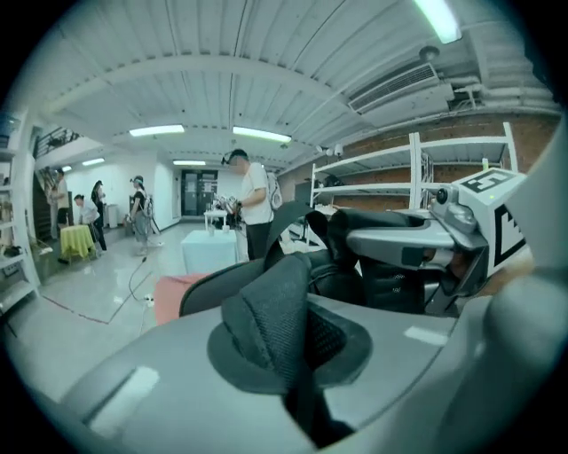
Tell me the distance from the viewpoint to the spot at (312,143). (Unit: meters) No need to be exact.
Answer:
3.4
What depth does the camera see the spot at (331,110) at, in meters? No need to be exact.
Answer:
1.9
The spot at (348,202) vs the spot at (340,167): is the first one farther from the camera?
Answer:
Yes
i need the depth for the spot at (191,122)
(Unit: meters) No need to be exact.
Answer:
2.2
If I'm looking through this camera, how far away is the spot at (245,170), in meters? No need to be exact.
Answer:
1.4
i need the depth for the spot at (217,176)
(Unit: meters) No need to be exact.
Answer:
4.9
How far do you reckon the spot at (217,176) is from the spot at (191,122), in meters? No need to be exact.
Answer:
2.7
